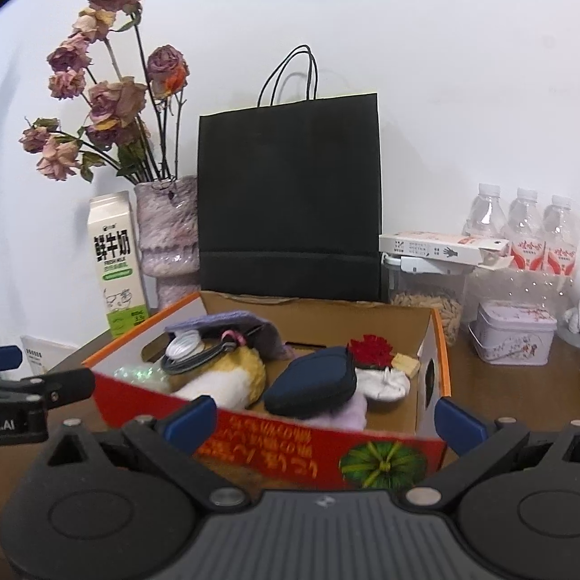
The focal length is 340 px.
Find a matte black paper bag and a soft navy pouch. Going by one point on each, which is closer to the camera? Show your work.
Matte black paper bag: pixel (289, 179), depth ≈ 38.8 cm
Soft navy pouch: pixel (319, 381), depth ≈ 23.6 cm
Depths: 23.6 < 38.8
Answer: soft navy pouch
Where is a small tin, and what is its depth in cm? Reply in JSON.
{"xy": [509, 333], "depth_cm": 37.5}
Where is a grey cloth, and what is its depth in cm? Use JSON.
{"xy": [267, 341], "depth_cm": 36.4}
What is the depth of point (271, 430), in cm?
21.4
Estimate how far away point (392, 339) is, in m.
0.412
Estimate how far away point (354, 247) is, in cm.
39.7
